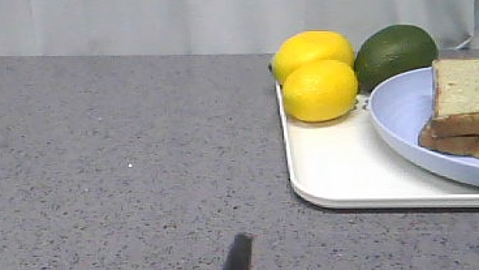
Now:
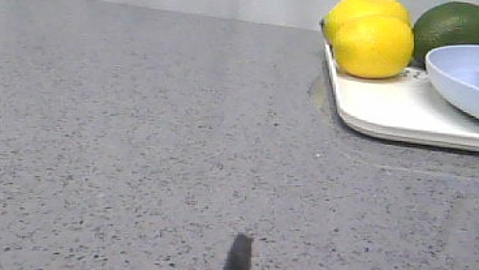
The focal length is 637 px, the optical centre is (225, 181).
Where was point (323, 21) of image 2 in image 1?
[271, 64]
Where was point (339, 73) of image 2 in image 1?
[289, 120]
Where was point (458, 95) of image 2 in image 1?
[399, 148]
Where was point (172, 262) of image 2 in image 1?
out of view
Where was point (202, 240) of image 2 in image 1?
out of view
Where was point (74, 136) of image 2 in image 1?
[49, 265]
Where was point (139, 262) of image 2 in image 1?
out of view
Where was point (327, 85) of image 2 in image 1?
[280, 137]
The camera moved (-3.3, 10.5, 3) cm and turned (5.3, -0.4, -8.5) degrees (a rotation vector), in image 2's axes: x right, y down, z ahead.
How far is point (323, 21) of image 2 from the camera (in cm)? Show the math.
Match in image 1: (271, 64)
Lens distortion: small
With the camera's turn undone = (271, 64) rotated by (-5.3, 0.4, 8.5) degrees = (287, 132)
Shift in y = 132 − 21 = 111 px
Pixels from centre = 132 − 181 = -49 px
Depth = (focal length × move down − pixels from centre × move ahead) / shift = (637 × 10.5 − (-49) × 3) / 111 = (6688.5 − (-147)) / 111 = 6835.5 / 111 = 61.6 cm
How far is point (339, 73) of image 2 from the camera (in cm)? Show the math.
Match in image 1: (289, 120)
Lens distortion: small
With the camera's turn undone = (289, 120) rotated by (-5.3, 0.4, 8.5) degrees = (297, 189)
Shift in y = 189 − 73 = 116 px
Pixels from centre = 189 − 181 = 8 px
Depth = (focal length × move down − pixels from centre × move ahead) / shift = (637 × 10.5 − 8 × 3) / 116 = (6688.5 − 24) / 116 = 6664.5 / 116 = 57.5 cm
